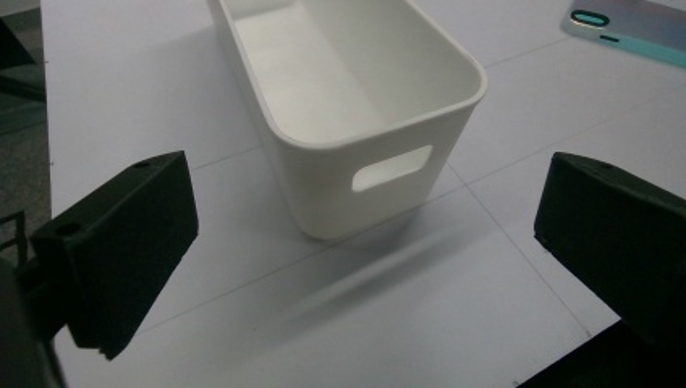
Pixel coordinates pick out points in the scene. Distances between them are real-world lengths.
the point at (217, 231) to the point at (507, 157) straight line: 20.3 cm
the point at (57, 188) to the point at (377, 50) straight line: 23.3 cm
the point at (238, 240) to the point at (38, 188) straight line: 116.8 cm
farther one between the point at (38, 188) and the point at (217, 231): The point at (38, 188)
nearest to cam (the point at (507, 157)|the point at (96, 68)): The point at (507, 157)
